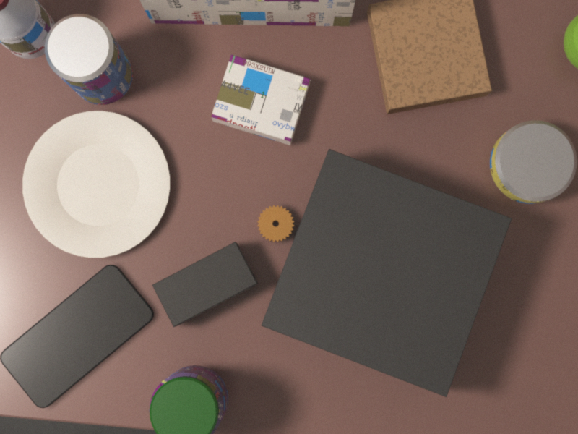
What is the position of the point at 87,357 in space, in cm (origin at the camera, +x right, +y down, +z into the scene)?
(-21.0, 14.7, 100.0)

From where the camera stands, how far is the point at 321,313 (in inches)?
36.58

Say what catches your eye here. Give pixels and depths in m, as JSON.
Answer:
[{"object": "box", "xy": [386, 273], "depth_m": 0.932}]

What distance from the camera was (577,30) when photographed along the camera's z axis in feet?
3.227

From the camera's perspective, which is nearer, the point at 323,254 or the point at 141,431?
the point at 323,254

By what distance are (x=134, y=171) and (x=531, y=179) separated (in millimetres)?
417

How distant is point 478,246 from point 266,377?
0.858 ft

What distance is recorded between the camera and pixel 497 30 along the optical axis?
1036mm

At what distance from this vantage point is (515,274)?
1.016 metres

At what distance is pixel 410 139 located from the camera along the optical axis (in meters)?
1.027

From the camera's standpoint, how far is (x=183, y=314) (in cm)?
97.2

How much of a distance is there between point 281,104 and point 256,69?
0.151ft

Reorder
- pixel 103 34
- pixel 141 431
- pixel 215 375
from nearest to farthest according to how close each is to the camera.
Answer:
pixel 103 34 → pixel 215 375 → pixel 141 431

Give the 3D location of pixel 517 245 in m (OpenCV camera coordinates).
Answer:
(0.243, 0.030, 1.018)

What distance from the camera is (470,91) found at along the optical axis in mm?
1000

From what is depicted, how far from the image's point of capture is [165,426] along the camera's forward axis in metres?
0.891

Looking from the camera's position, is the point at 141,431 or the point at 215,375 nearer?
the point at 215,375

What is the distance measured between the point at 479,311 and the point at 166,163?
366 millimetres
